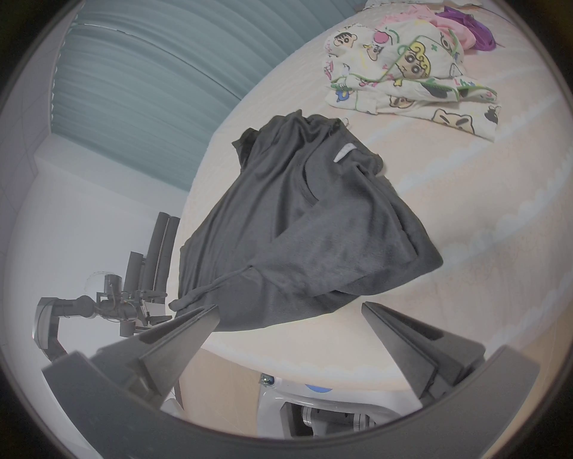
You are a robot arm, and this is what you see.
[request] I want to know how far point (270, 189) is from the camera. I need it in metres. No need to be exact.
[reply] Approximately 0.24m.
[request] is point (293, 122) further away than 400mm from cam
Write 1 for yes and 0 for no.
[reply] 0
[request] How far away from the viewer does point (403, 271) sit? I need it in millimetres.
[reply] Approximately 95mm.
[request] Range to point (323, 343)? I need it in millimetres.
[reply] Approximately 123mm.
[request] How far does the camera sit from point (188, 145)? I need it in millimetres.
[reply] Approximately 1566mm.
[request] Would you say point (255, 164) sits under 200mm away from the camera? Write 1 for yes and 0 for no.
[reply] 0
